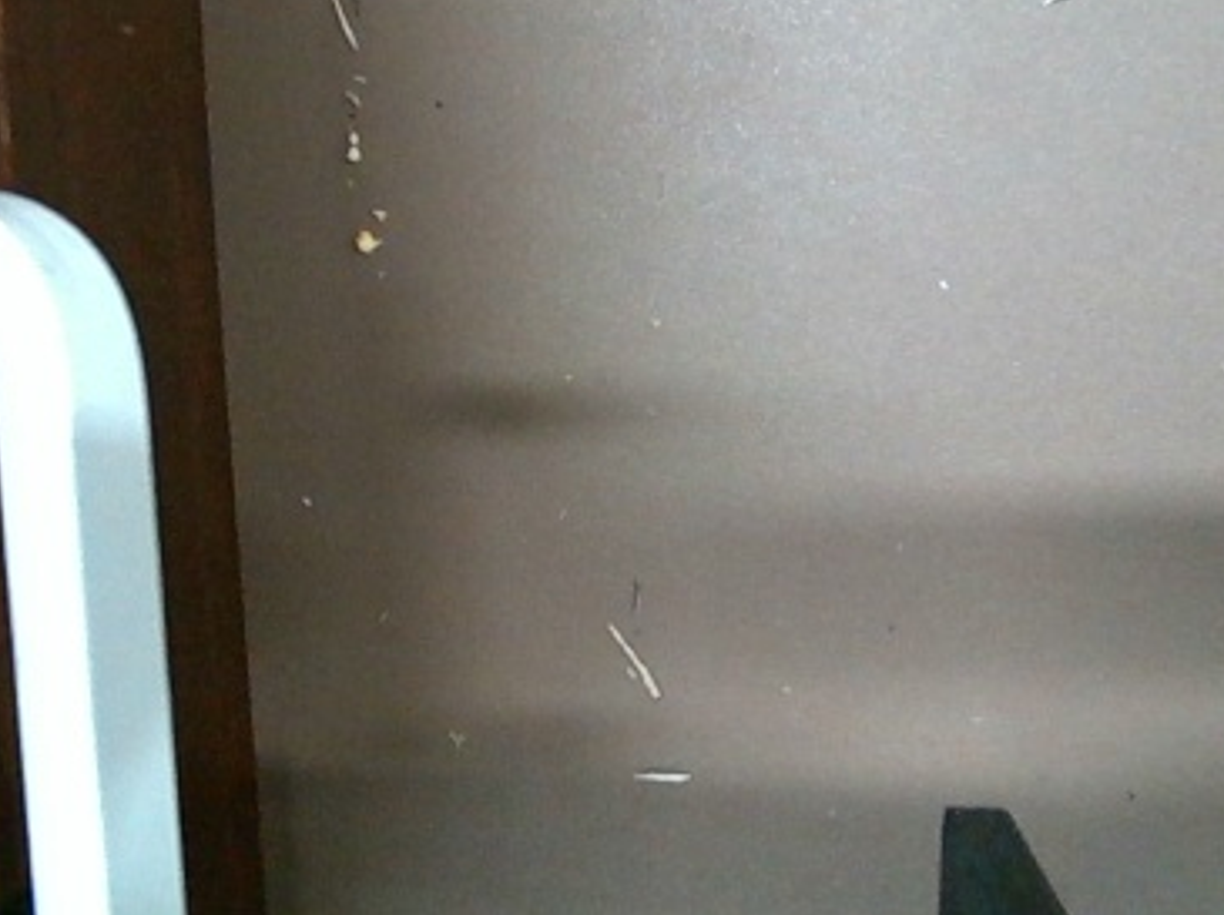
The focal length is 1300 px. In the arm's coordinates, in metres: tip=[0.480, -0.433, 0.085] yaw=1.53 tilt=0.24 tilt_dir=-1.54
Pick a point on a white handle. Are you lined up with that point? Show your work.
White handle: at (35, 283)
Going straight down, the gripper lands at: (706, 611)
Error right in the picture ≈ -0.030 m
Error up in the picture ≈ 0.074 m
Picture right, in the arm's axes = (cos(yaw), sin(yaw)) = (cos(1.53), sin(1.53)) = (0.041, 0.999)
Picture up, in the arm's axes = (-sin(yaw), cos(yaw)) = (-0.999, 0.041)
Move = error right * picture right + error up * picture up = -0.030 * (0.041, 0.999) + 0.074 * (-0.999, 0.041) = (-0.075, -0.027) m
Target = tip + move = (0.480, -0.433) + (-0.075, -0.027) = (0.405, -0.460) m
Length of the move = sqrt((-0.075)^2 + (-0.027)^2) = 0.080 m
Lined up (within 0.02 m)? 0.080 >= 0.02, so no
